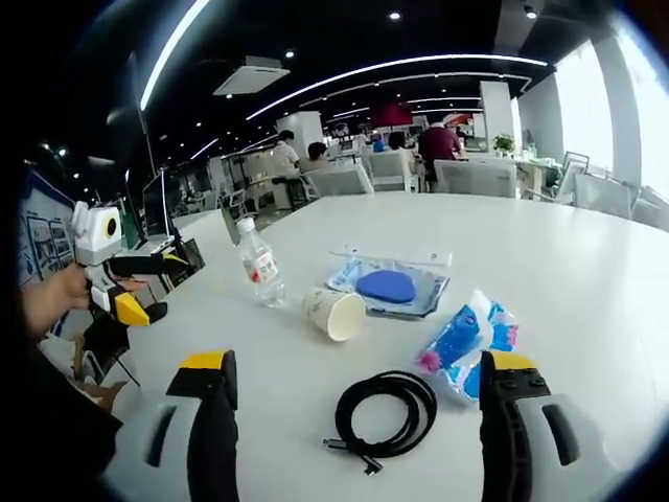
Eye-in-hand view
<question>If the blue disc near column 391, row 287 and the bottle near column 258, row 260 got mixed up and traded places, where would the bottle near column 258, row 260 sit relative to the blue disc near column 391, row 287 afterward, left or right?</question>
<answer>right</answer>
<question>To guard the blue disc near column 391, row 287 against a sideways collision with the bottle near column 258, row 260, on which side of the blue disc near column 391, row 287 should a bumper go, left or right?</question>
<answer>left</answer>
